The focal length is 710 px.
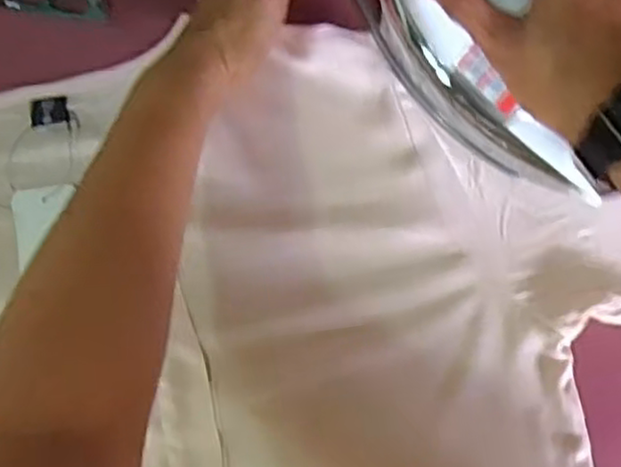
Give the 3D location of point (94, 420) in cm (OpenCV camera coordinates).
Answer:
(-8.9, 7.7, 29.5)

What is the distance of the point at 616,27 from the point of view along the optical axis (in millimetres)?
345

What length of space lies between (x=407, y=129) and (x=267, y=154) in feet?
0.324

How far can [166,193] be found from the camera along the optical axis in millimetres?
363

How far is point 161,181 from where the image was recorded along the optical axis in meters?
0.362

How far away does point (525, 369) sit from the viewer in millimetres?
485

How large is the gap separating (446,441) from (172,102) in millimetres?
300

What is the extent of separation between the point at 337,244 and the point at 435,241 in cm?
6.9

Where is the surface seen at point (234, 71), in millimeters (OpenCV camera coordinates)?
(-43, -92, 412)

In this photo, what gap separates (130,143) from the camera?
0.365 metres

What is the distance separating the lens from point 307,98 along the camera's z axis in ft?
1.610

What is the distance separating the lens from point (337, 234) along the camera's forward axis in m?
0.502

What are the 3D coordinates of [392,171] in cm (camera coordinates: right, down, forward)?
(5.8, -4.3, 49.1)

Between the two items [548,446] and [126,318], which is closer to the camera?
[126,318]

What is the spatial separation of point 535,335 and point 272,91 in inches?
9.76

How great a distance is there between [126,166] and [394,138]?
0.201m

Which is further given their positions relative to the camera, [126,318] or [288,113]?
[288,113]

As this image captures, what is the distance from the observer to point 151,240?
349 mm

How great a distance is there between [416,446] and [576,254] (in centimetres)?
17.6

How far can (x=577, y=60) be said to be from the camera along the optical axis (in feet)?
1.124
